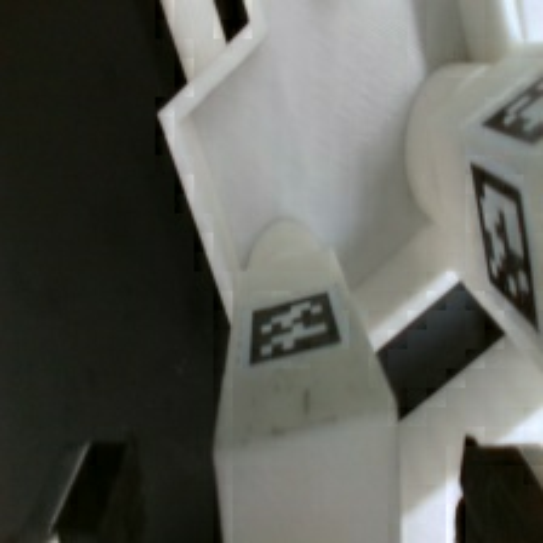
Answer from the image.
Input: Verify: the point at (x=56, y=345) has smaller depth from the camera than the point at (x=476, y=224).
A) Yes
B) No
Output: B)
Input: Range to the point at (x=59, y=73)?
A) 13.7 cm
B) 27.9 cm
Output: A)
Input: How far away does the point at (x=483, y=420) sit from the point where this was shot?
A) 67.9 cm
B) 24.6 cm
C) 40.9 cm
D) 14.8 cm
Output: D)
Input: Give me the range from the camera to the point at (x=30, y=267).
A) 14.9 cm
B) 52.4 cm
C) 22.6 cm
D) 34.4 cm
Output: A)
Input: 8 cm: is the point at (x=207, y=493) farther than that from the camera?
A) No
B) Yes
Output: B)
